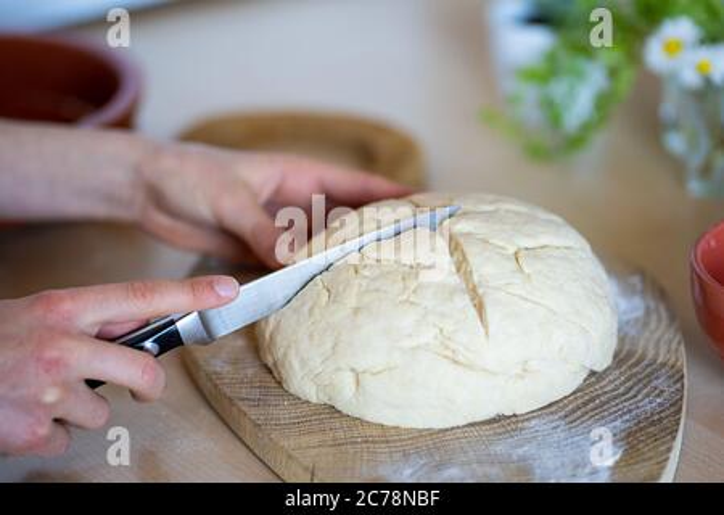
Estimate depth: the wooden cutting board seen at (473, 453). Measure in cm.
The camera is 69.3 centimetres from the wooden cutting board seen at (473, 453).

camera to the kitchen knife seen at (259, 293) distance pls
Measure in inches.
It's about 28.8 inches away.

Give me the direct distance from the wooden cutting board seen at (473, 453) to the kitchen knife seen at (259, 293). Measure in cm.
Estimated: 14.1 centimetres.

